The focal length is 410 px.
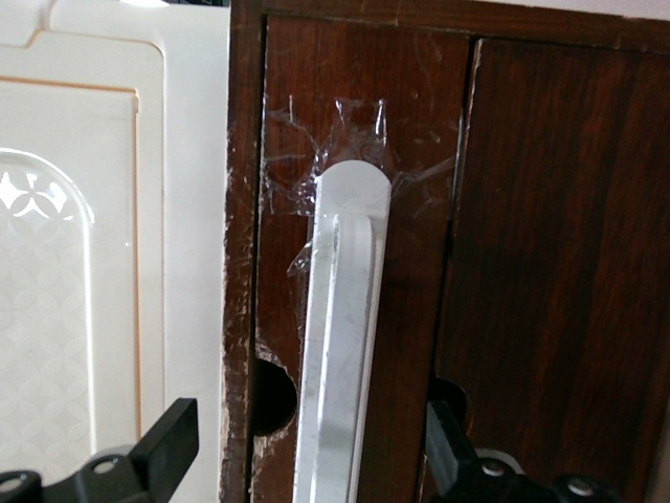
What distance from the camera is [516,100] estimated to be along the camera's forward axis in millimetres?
160

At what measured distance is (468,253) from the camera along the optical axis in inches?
6.82

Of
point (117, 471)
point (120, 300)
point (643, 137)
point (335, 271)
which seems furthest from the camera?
point (120, 300)

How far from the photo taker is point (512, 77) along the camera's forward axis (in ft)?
0.52

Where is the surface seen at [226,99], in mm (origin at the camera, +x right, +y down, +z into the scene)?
(-47, -66, 169)

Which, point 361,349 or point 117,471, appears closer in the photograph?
point 117,471

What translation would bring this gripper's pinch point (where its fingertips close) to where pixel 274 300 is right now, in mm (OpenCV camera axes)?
(-16, -34, 14)

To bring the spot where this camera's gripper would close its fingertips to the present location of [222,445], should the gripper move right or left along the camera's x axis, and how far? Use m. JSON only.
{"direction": "left", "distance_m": 0.043}

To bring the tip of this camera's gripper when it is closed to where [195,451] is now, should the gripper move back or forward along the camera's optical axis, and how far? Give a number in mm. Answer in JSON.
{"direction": "back", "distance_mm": 18}

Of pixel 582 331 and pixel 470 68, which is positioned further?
pixel 582 331

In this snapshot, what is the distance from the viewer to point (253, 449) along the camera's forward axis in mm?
196

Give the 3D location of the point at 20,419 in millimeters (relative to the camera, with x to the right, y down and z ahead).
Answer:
(-155, 79, 197)

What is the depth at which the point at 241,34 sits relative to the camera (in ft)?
0.51

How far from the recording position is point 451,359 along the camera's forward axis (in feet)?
0.60

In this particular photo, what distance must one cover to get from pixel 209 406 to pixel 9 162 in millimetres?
139

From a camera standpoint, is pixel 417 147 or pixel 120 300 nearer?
pixel 417 147

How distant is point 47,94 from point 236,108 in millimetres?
81

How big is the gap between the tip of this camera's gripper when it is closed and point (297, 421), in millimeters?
36

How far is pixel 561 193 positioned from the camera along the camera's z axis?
0.17 metres

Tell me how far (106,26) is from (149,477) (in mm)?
168

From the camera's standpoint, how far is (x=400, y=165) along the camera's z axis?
0.544 ft

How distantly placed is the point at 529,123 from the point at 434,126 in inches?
1.49

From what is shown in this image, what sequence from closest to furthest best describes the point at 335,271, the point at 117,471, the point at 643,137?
the point at 117,471
the point at 335,271
the point at 643,137

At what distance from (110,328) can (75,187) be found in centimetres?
6.5

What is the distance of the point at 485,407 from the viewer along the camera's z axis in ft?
0.62

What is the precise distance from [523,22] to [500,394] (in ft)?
0.52

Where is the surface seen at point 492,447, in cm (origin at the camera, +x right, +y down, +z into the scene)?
(7.4, 9.1, 19.4)
